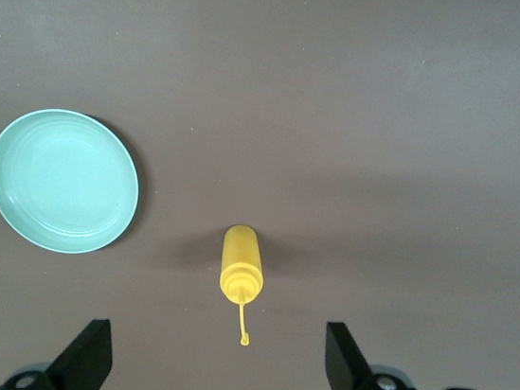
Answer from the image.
- The mint-green plate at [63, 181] is the target. How far do I shift sideways and vertically to align (inches)? A rough figure will do.
- Left by 9 in, then up by 2 in
- aligned with the yellow bottle within 1.4 in? True or false?
- False
- How far ahead, along the approach direction, is the yellow bottle from the gripper fingers (inches)? A rough figure will do.
- Around 9 in
